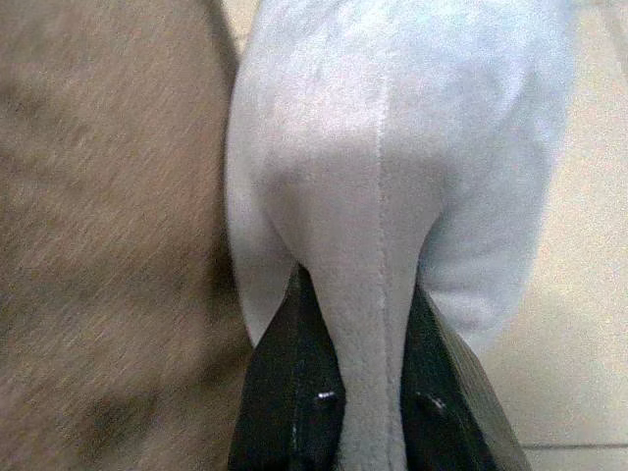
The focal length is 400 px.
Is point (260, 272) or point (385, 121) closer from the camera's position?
point (385, 121)

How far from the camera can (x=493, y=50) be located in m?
0.083

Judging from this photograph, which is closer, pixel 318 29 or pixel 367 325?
pixel 367 325

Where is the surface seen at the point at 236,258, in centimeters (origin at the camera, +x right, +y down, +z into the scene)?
(-2.3, 0.6, 11.4)

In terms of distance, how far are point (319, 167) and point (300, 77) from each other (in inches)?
0.95

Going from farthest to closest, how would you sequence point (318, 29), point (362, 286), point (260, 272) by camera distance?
point (260, 272)
point (318, 29)
point (362, 286)

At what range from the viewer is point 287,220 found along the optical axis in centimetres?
7.4

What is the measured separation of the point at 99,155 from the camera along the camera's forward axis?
10.6 cm

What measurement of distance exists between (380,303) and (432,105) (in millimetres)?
37

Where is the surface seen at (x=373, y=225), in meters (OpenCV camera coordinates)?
(0.008, -0.002, 0.061)

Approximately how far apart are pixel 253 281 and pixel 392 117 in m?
0.066

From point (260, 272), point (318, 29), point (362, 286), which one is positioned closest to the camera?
point (362, 286)

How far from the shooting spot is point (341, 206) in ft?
0.208

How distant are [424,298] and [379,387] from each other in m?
0.016

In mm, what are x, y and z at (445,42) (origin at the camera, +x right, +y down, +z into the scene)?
(25, -39, 79)

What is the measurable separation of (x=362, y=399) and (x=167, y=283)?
7.0 centimetres

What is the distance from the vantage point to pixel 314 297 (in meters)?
0.067

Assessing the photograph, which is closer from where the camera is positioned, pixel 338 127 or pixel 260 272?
pixel 338 127

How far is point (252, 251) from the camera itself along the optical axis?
0.108 metres

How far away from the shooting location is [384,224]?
6.2 cm

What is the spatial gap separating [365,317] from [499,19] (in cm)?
7.3

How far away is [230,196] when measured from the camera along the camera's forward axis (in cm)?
11.2

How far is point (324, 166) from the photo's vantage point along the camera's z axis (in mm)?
66
